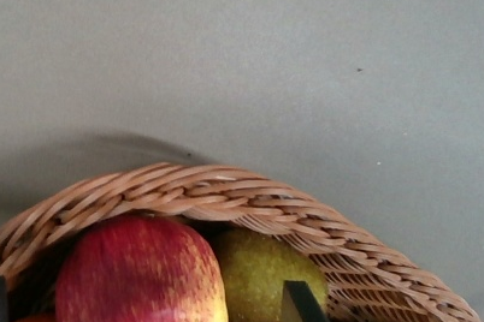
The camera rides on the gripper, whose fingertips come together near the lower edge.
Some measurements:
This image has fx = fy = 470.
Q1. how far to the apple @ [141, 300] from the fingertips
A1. 0.5 centimeters

